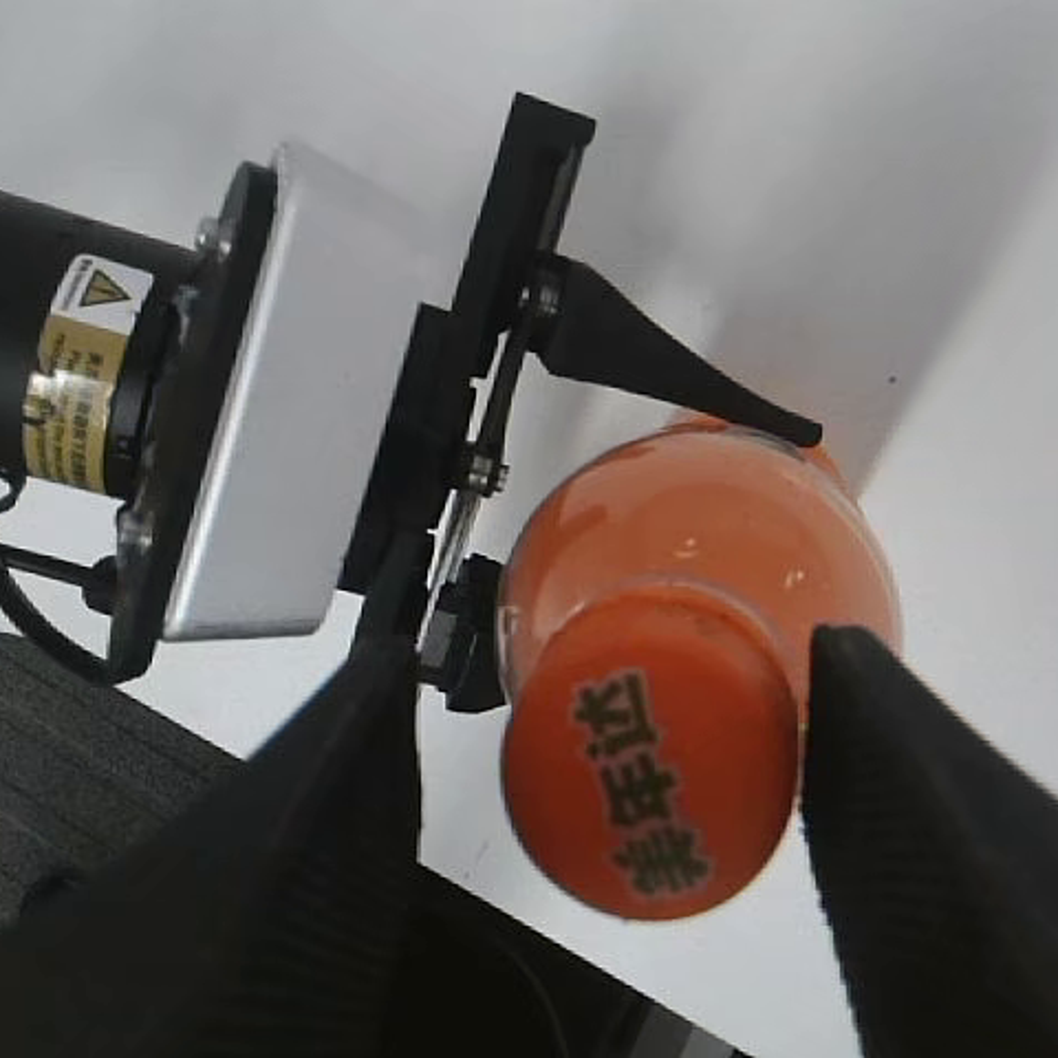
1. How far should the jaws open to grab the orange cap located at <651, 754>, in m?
0.030 metres
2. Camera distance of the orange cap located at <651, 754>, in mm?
107 millimetres
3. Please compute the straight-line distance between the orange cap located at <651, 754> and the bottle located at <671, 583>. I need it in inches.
0.9 inches
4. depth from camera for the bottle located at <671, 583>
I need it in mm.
122 millimetres
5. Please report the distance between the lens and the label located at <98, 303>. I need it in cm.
21.6 centimetres
